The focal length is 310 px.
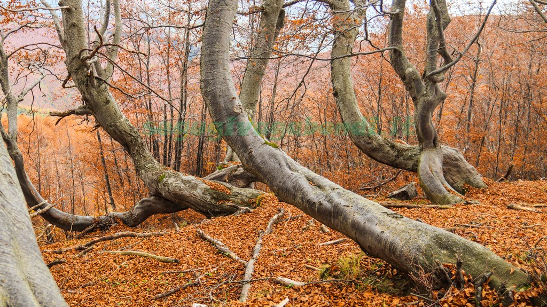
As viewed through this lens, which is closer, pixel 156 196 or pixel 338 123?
pixel 156 196

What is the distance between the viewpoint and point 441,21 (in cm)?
593

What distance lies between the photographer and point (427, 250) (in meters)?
2.06

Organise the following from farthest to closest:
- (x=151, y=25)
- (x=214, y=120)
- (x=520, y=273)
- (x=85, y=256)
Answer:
(x=151, y=25)
(x=85, y=256)
(x=214, y=120)
(x=520, y=273)

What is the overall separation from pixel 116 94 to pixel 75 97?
3142 millimetres

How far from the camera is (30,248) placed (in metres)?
1.58

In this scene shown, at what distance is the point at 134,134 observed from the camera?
6.16 m

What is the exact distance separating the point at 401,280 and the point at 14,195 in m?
2.61

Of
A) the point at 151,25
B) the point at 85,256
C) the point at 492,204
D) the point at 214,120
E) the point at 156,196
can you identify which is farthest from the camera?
the point at 151,25

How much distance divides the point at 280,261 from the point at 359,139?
4.61 meters

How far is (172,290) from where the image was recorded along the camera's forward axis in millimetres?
3094

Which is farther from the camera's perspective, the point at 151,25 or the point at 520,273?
the point at 151,25

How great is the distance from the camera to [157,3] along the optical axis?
10.5m

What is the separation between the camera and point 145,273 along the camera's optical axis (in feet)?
12.0

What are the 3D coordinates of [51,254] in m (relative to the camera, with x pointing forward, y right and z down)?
(4.62, -3.30, 1.51)

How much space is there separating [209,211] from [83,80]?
11.0ft

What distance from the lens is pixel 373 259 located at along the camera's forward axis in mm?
2855

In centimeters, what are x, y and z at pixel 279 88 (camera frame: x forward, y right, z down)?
(1698, 31, -356)

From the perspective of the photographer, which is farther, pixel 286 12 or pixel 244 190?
pixel 286 12

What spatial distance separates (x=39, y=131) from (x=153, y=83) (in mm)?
10797

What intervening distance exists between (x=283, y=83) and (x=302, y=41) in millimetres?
8495

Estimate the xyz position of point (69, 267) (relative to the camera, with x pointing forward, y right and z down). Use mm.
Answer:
(4004, -2630, 1465)

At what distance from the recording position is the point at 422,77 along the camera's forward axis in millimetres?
6676
